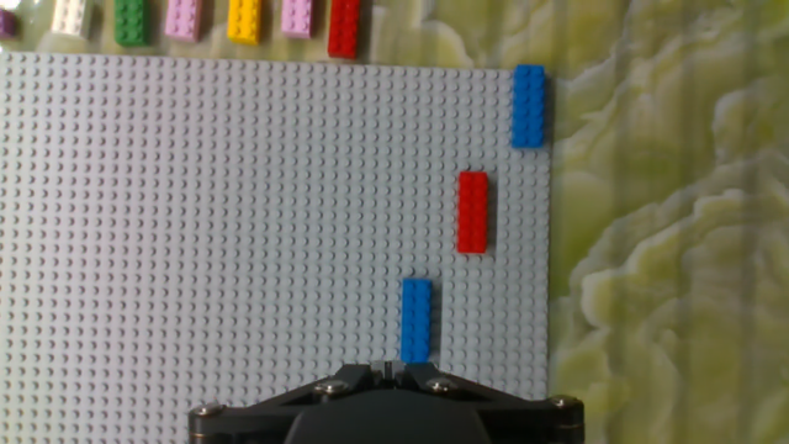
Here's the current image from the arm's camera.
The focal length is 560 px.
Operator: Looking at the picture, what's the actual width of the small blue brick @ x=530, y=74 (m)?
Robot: Around 0.018 meters across.
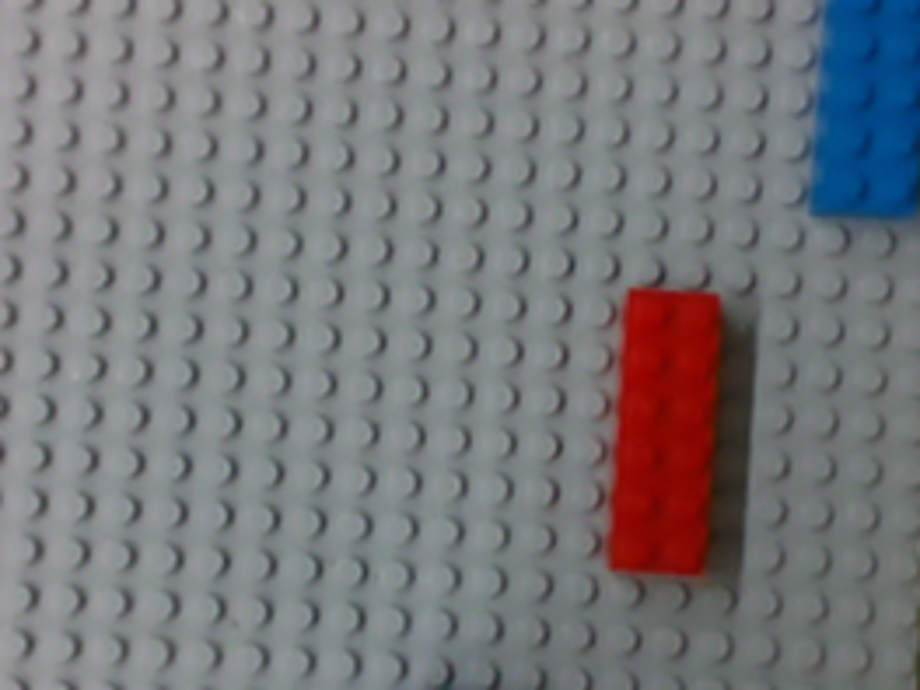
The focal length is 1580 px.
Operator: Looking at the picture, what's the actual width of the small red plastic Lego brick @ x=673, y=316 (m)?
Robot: Around 0.016 meters across.
